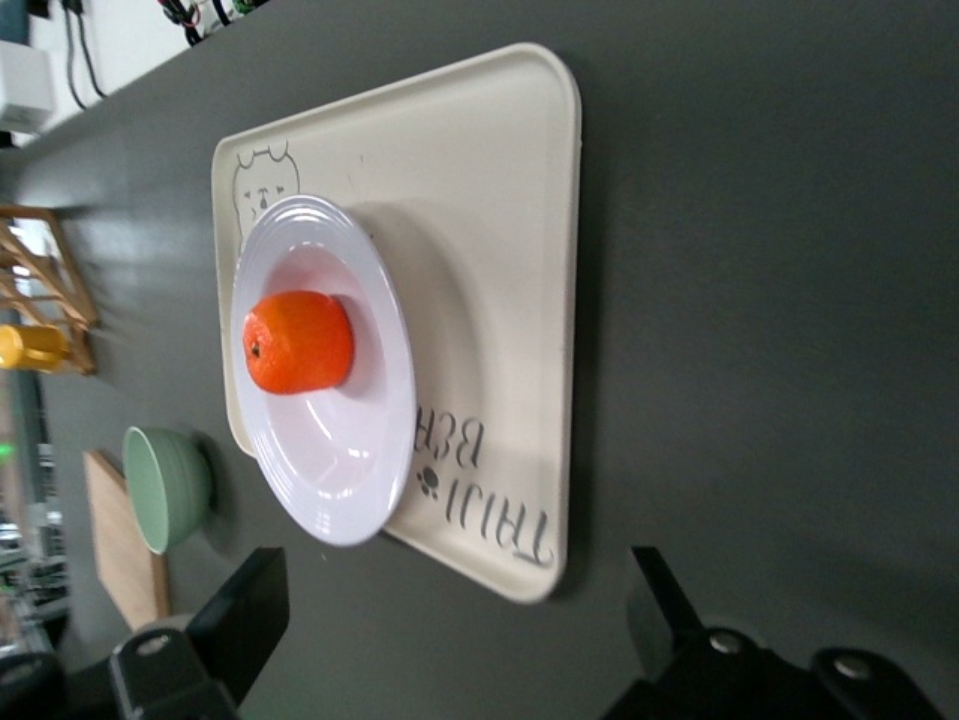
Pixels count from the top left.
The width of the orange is 6.6 cm.
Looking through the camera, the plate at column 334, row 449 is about 41.7 cm away.
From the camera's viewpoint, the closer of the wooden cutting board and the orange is the orange.
